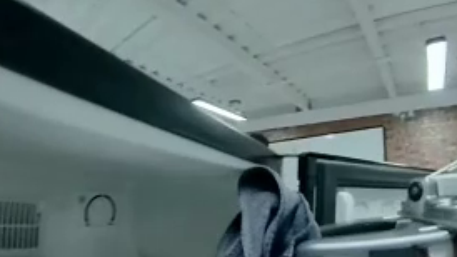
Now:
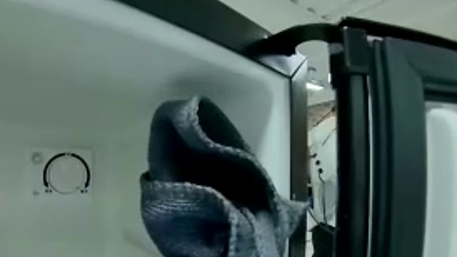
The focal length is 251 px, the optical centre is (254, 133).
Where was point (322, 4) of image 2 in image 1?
[256, 44]
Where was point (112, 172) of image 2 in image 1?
[130, 209]
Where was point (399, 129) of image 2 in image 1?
[326, 202]
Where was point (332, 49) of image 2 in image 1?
[300, 163]
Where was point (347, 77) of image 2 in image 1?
[306, 177]
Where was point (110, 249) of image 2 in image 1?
out of view
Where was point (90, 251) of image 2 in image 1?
out of view
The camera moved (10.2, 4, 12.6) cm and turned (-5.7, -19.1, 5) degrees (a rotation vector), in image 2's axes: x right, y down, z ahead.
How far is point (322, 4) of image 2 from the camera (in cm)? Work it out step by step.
Same point in image 1: (256, 44)
Lens distortion: too large to triangulate
Estimated depth ≈ 256.9 cm
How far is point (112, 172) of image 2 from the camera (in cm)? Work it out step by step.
Same point in image 1: (130, 209)
Lens distortion: too large to triangulate
Estimated depth ≈ 24.3 cm
